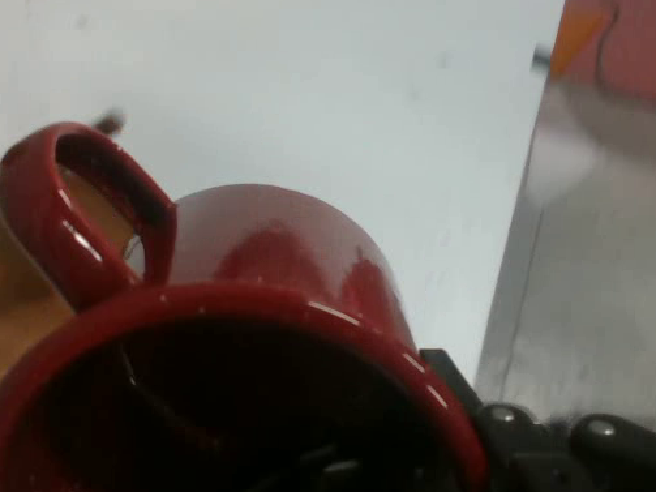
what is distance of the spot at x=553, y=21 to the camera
Roughly 62.0 centimetres.

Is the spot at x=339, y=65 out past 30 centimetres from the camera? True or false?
True

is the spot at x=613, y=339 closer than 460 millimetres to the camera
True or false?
False

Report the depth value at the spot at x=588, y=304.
115.2 centimetres, roughly.

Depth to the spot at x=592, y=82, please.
Around 130.5 centimetres.

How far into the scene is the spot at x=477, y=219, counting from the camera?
Approximately 54.7 centimetres.

